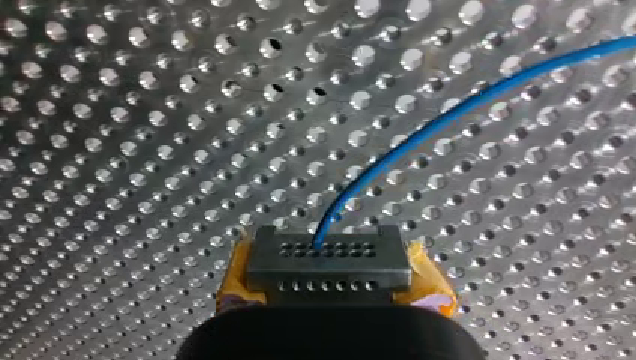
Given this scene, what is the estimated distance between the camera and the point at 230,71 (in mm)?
206

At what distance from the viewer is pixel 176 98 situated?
0.219 m

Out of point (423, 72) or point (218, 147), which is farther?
point (218, 147)

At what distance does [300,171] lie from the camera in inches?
9.17

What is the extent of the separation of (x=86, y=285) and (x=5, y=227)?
6.4 cm

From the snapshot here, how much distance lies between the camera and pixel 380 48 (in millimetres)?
189

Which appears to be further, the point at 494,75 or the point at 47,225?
the point at 47,225

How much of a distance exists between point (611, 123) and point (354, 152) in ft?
0.364

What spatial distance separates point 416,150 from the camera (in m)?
0.215

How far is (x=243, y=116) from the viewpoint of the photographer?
218 millimetres

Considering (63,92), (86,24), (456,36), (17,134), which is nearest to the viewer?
(456,36)

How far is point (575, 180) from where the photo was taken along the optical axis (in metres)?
0.212

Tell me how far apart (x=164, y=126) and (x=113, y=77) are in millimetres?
32

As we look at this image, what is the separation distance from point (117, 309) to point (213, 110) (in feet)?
0.635

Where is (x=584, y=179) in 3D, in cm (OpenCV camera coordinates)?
(12.3, -0.6, 21.0)

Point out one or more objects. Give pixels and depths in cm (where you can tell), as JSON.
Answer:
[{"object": "thin blue cable", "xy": [452, 119]}, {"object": "perforated metal table", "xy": [152, 150], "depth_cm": 24.0}]

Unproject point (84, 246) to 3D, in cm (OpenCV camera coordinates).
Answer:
(-15.3, 3.5, 29.5)

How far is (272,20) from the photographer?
0.189 meters
